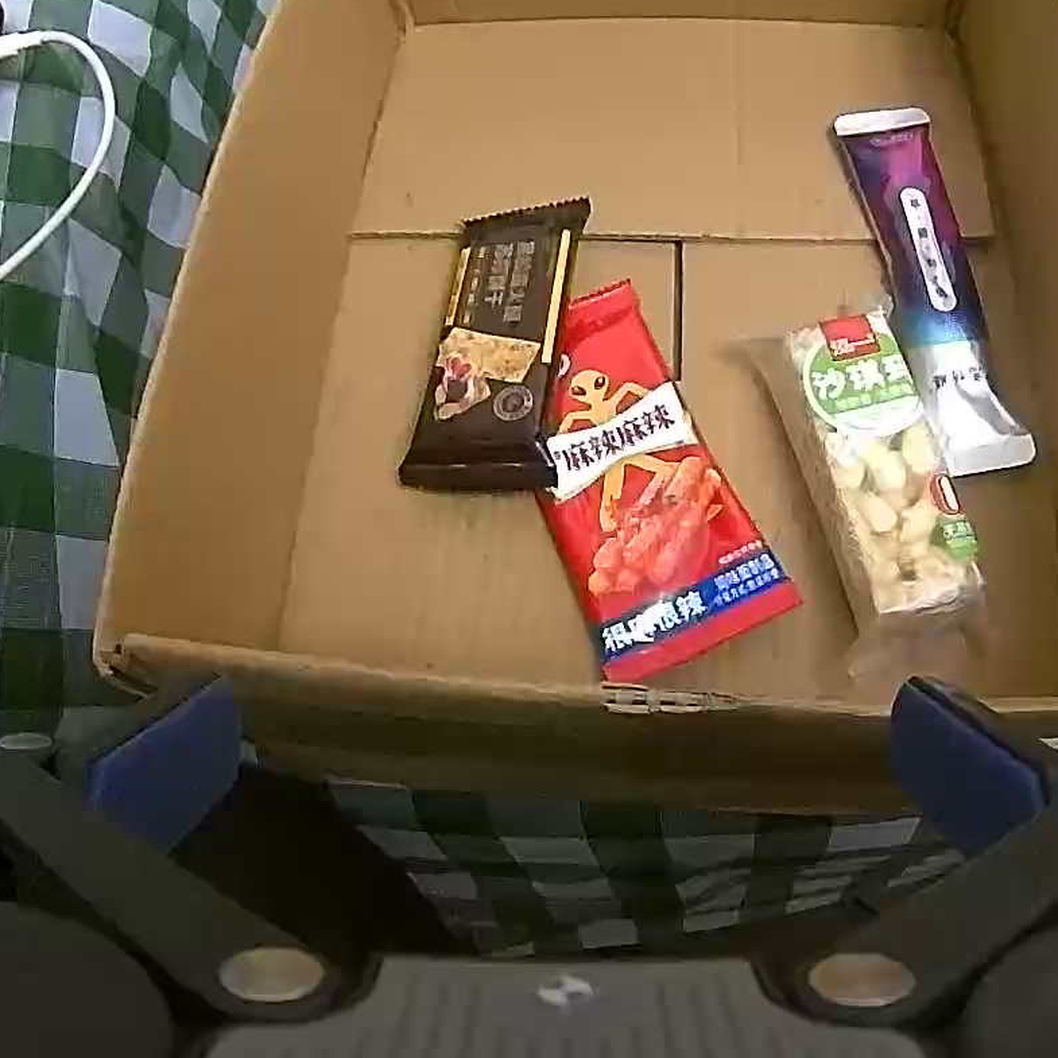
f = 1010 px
direction to move the cardboard box located at (x=648, y=28) to reach the dark brown cracker packet located at (x=483, y=406), left or right: left
Moving the dark brown cracker packet located at (x=483, y=406) over to the red packet located at (x=670, y=570) requires a horizontal shift in the frame to the right.
In image terms, the vertical direction the cardboard box located at (x=648, y=28) must move to reach the red packet located at (x=670, y=570) is down.
Toward the cardboard box located at (x=648, y=28), the dark brown cracker packet located at (x=483, y=406) must move in the image in this vertical direction: up.
